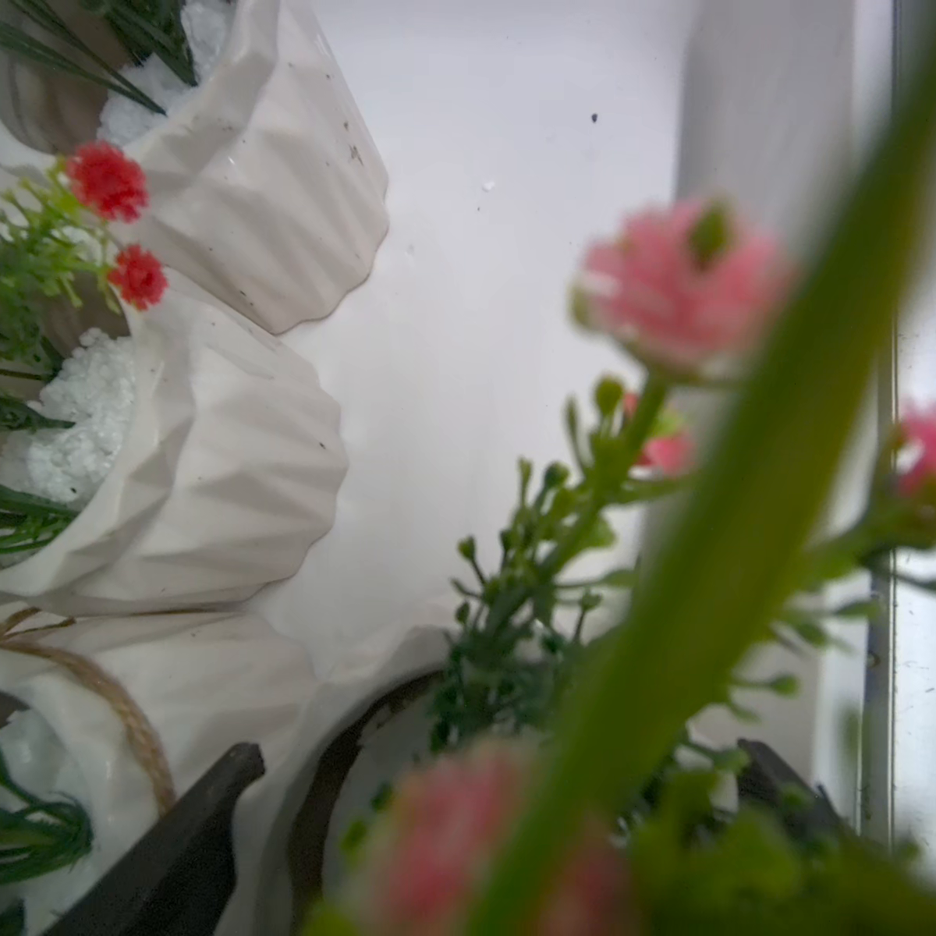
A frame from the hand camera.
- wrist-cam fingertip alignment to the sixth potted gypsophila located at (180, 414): Left: 6.6 cm; up: 4.8 cm
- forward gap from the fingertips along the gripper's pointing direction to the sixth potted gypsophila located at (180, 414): 4.2 cm
